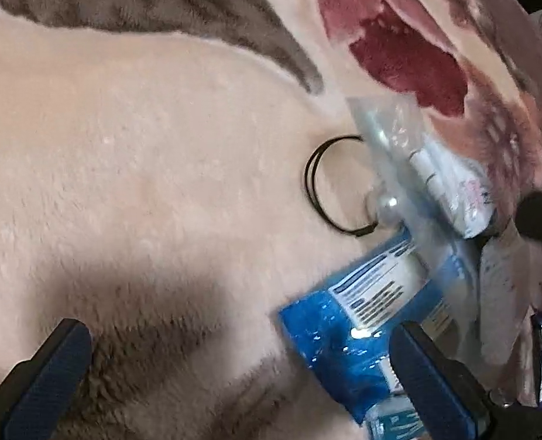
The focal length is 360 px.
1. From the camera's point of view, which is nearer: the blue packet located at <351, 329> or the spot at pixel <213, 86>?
The blue packet located at <351, 329>
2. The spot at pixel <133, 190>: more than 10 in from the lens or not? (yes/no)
No
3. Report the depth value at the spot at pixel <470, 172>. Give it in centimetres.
17.1 cm
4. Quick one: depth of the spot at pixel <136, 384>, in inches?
5.5 in
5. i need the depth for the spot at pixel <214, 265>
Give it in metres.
0.165 m
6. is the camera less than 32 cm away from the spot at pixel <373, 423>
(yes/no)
Yes
